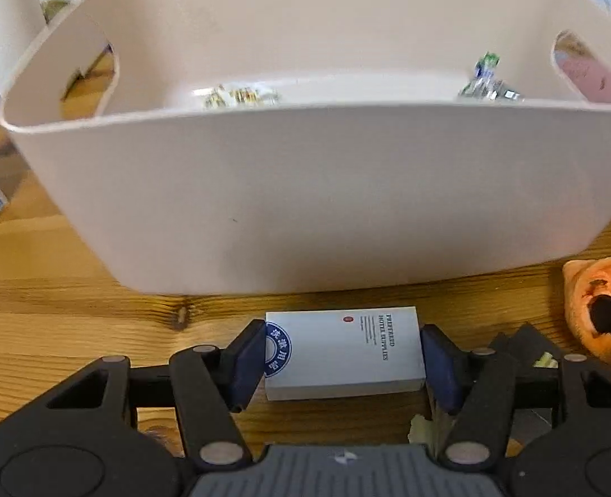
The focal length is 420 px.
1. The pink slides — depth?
not visible
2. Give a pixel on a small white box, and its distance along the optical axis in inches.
(x=351, y=353), 5.7 inches
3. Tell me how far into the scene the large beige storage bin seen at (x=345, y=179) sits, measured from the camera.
roughly 4.9 inches
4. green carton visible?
no
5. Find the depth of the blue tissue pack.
blue tissue pack not found
